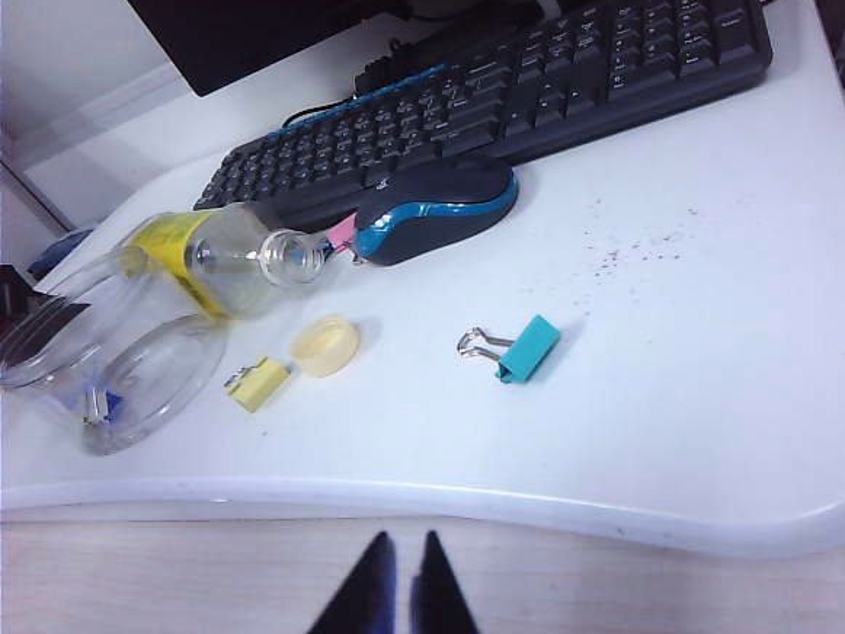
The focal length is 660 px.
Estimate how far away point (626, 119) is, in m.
0.35
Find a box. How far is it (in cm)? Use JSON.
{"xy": [103, 358], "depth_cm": 33.3}
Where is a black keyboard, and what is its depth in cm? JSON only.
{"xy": [511, 80], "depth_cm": 42.5}
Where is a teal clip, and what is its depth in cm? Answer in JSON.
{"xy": [524, 349], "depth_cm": 24.6}
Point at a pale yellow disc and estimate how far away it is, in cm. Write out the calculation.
Position in the image: (327, 343)
Opposite edges: (298, 366), (355, 325)
Apparent size = √((355 − 298)² + (366 − 325)²) = 70 px
True size ≈ 3.3 cm
Distance = focal length × true size ÷ apparent size = 660 × 3.3 ÷ 70 = 31.1 cm
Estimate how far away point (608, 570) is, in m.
0.24
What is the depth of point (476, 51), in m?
0.48
